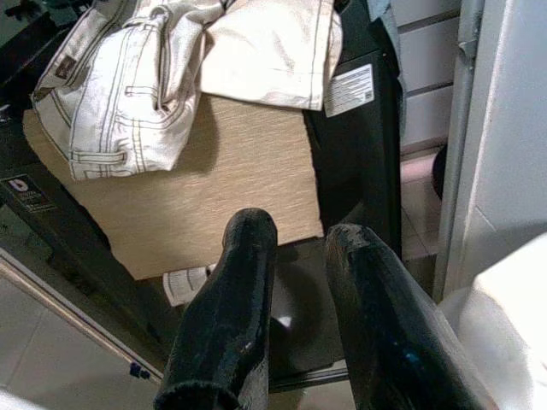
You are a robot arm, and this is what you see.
- What's the depth to the spot at pixel (238, 275)? In centimetres, please. Reply in plain English.
- It's 6.8 cm away.
- please estimate depth for the spot at pixel (488, 39)
In centimetres, please. Reply in plain English.
- It's roughly 30.7 cm from the lens.
- Please tell me the depth of the spot at pixel (260, 249) as seen from the camera. In centimetres, please. Reply in plain English.
- Roughly 7.8 cm.
- Figure out whether the spot at pixel (293, 128) or the spot at pixel (255, 219) is nearer the camera. Reply in plain English.
- The spot at pixel (255, 219) is closest.
